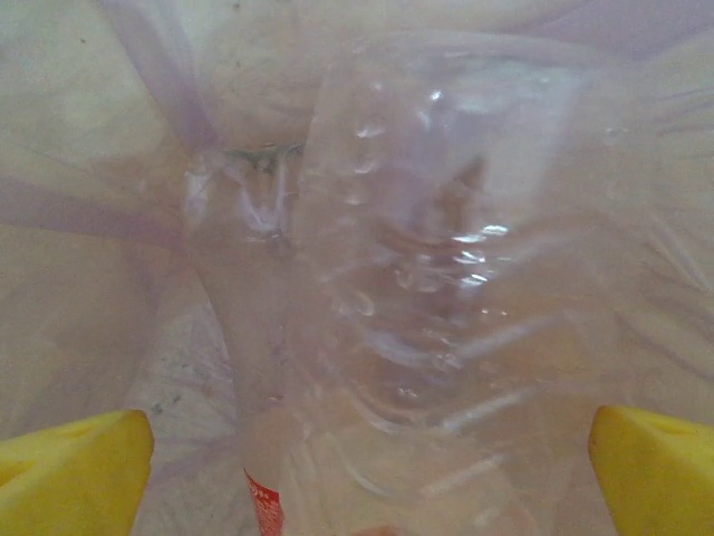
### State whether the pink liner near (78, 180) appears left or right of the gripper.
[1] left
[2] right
[1] left

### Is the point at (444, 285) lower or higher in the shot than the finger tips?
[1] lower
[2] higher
[2] higher

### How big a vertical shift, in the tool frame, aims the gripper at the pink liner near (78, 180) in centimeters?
0.3 cm up

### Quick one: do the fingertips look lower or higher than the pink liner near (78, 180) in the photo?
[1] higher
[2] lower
[2] lower

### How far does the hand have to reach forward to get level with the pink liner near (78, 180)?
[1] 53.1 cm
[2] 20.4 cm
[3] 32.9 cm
[2] 20.4 cm

